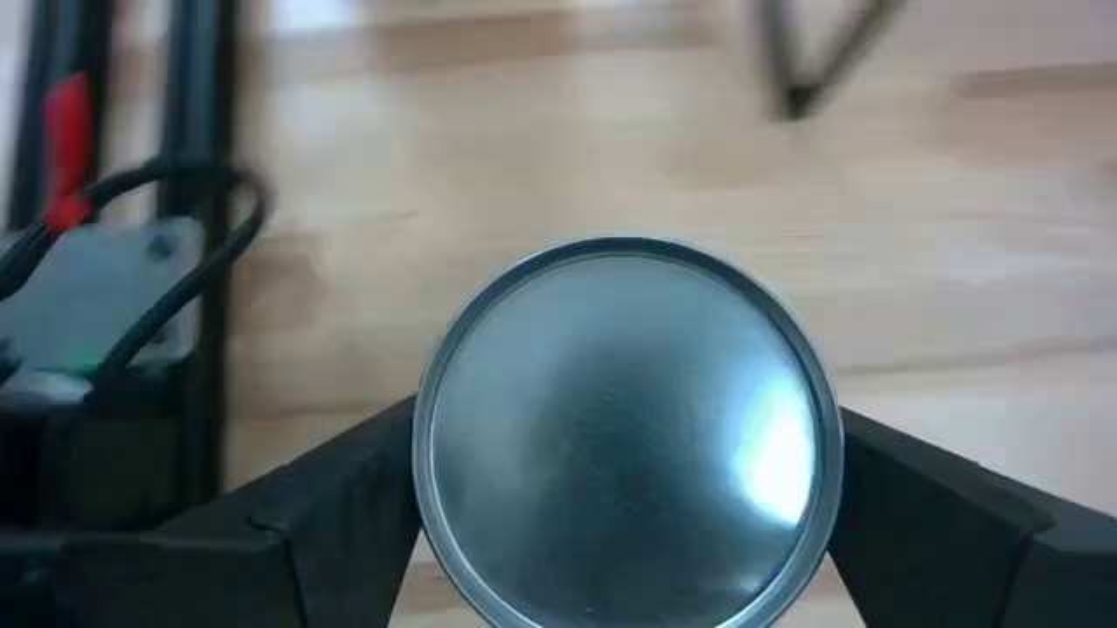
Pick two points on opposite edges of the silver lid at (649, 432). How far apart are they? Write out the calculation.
Real size ≈ 6.5 cm
Opposite edges: (416, 430), (840, 434)
Apparent size = √((840 - 416)² + (434 - 430)²) = 424 px
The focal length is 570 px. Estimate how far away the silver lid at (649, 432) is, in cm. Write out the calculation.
Distance from the camera = focal length · real size / apparent size = 570 · 6.5 / 424 = 8.7 cm
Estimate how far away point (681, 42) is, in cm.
23.7
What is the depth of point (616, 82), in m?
0.23
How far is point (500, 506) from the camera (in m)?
0.08
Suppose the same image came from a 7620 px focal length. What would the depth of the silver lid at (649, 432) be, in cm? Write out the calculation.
Distance from the camera = focal length · real size / apparent size = 7620 · 6.5 / 424 = 116.8 cm
